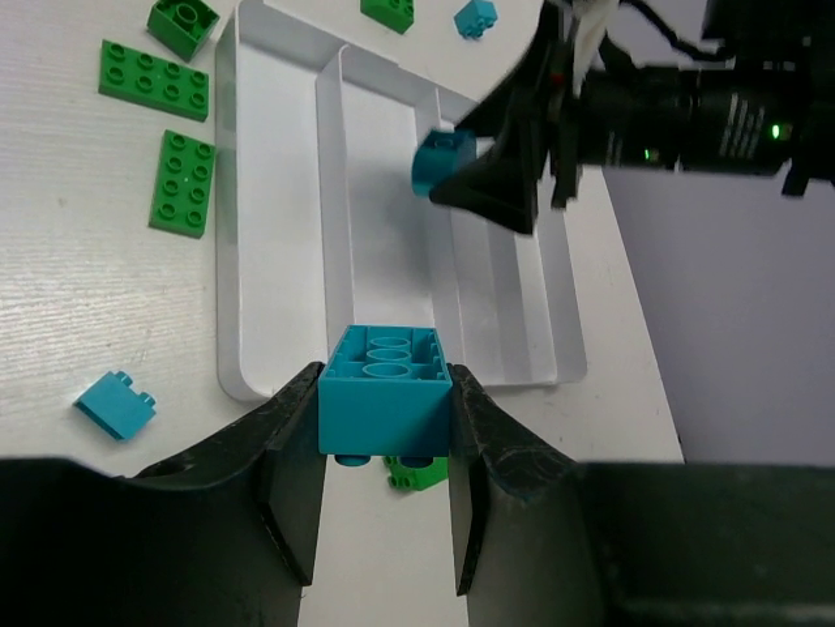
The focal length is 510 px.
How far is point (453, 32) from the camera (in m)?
0.539
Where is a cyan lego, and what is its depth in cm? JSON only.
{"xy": [120, 410], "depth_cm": 25.5}
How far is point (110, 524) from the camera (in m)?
0.043
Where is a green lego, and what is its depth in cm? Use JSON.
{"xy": [144, 79], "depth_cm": 31.7}
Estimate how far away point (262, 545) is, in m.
0.076
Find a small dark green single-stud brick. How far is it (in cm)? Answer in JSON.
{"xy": [180, 25], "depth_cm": 33.3}
